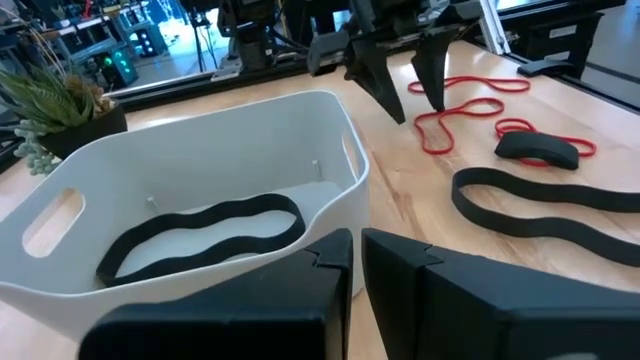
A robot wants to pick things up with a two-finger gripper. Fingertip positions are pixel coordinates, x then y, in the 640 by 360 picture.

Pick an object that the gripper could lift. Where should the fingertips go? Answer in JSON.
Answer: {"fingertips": [[481, 151], [596, 160]]}

